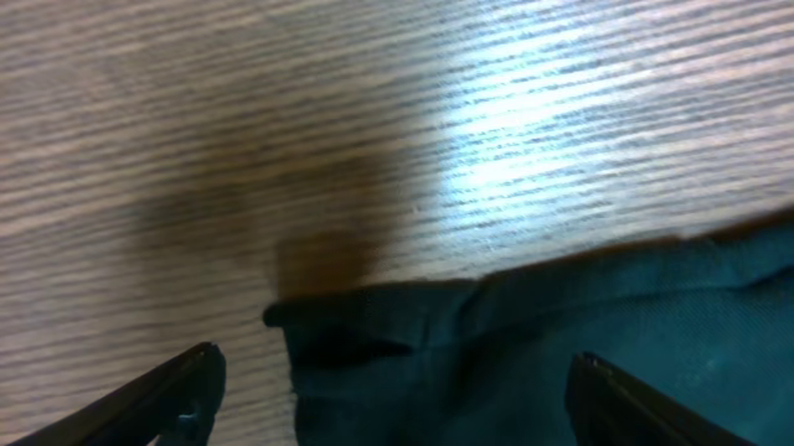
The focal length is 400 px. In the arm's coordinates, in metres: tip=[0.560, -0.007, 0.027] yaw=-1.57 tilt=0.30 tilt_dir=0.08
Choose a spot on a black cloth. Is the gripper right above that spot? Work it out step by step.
Black cloth: at (431, 359)
Spot straight below the gripper: (397, 320)
Error right in the image ≈ 0.011 m
Error up in the image ≈ -0.012 m
Image right, in the arm's axes = (cos(yaw), sin(yaw)) = (cos(-1.57), sin(-1.57)) = (0.001, -1.000)
Image up, in the arm's axes = (-sin(yaw), cos(yaw)) = (1.000, 0.001)
Move = error right * image right + error up * image up = 0.011 * (0.001, -1.000) + (-0.012) * (1.000, 0.001) = (-0.012, -0.011) m
New position = tip + move = (0.560, -0.007) + (-0.012, -0.011) = (0.548, -0.018) m
Distance to move = sqrt((-0.012)^2 + (-0.011)^2) = 0.016 m
Lined up (within 0.02 m)? 0.016 < 0.02, so yes
